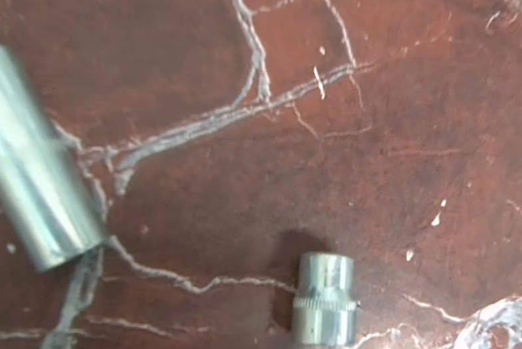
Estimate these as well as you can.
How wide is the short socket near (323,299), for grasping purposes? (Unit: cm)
1.7 centimeters
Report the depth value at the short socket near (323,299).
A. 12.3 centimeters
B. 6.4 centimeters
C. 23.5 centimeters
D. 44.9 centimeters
A. 12.3 centimeters
